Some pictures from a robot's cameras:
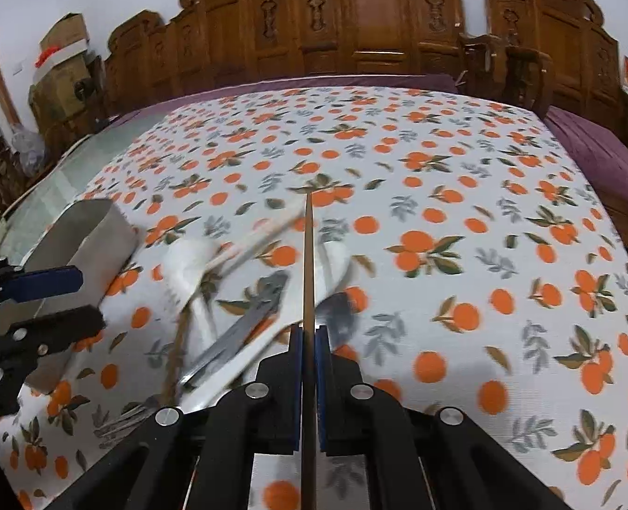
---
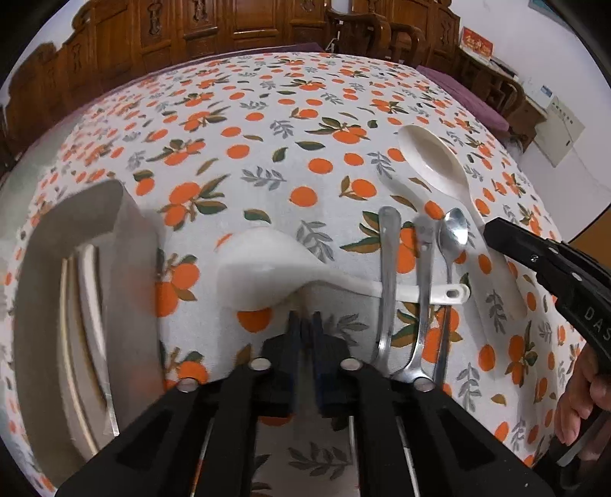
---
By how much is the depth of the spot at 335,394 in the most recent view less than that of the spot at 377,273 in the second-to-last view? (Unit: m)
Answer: 0.133 m
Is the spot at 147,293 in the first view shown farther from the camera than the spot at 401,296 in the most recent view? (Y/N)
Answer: Y
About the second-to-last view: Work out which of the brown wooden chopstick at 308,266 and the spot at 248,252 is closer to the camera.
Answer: the brown wooden chopstick at 308,266
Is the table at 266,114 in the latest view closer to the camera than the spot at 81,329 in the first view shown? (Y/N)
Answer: N
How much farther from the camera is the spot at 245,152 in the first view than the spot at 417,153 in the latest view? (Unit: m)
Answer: 0.225 m
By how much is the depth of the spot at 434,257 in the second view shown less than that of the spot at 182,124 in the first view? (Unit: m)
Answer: 0.359 m
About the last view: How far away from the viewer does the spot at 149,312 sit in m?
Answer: 0.116 m
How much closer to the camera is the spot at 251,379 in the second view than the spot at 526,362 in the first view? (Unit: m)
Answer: 0.066 m
